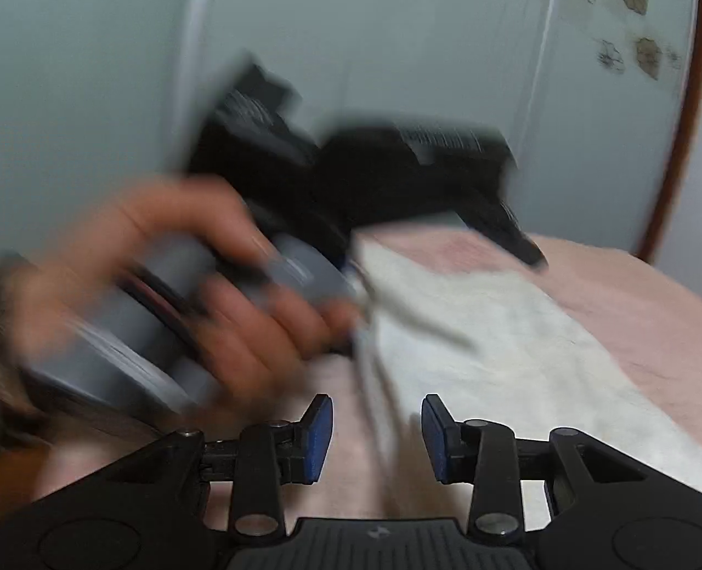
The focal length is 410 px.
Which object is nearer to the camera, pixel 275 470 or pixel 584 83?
pixel 275 470

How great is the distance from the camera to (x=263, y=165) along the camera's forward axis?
17.5 cm

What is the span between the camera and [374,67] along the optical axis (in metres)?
0.761

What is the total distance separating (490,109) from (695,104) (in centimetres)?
96.6

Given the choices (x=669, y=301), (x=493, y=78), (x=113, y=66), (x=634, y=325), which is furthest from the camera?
(x=493, y=78)

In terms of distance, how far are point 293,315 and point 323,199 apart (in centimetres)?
5.7

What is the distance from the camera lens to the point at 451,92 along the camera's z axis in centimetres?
82.5

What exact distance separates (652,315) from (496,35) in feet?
2.342

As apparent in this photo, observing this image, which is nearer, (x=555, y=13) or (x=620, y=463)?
(x=620, y=463)

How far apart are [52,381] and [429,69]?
0.888 m

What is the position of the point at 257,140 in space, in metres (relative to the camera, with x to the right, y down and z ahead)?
(-0.042, -0.064, 0.170)

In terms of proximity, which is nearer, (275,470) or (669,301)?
(275,470)

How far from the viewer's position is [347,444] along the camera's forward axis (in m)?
0.203

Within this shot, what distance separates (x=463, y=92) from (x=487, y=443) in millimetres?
911

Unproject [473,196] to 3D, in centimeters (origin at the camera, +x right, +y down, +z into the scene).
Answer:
(5.7, -4.2, 18.4)

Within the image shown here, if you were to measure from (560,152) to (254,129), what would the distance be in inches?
41.86

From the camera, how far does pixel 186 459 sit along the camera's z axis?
0.249 ft

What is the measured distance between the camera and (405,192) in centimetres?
18.3

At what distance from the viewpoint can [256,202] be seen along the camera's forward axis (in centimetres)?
18.4

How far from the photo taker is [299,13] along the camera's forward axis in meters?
0.673

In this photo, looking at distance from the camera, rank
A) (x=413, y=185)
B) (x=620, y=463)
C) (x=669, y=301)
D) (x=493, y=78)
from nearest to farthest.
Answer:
(x=620, y=463)
(x=413, y=185)
(x=669, y=301)
(x=493, y=78)

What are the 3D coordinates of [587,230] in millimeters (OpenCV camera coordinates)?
(760, -190, 1161)

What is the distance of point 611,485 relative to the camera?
0.056 m
